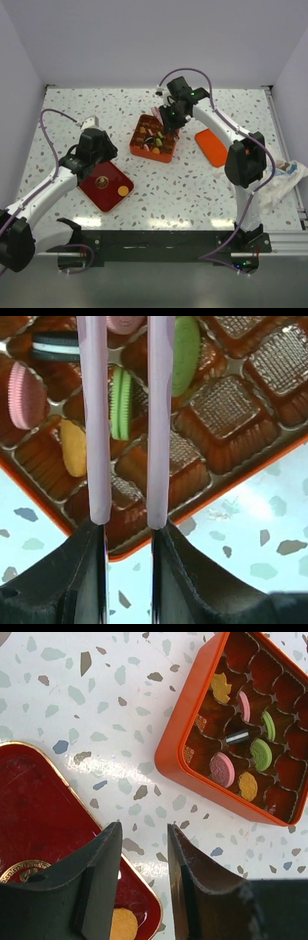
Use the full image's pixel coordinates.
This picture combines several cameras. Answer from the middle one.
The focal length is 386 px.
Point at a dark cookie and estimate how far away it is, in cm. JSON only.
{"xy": [58, 348], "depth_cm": 20.0}
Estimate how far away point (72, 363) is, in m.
0.207
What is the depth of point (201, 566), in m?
0.091
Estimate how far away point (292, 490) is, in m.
0.253
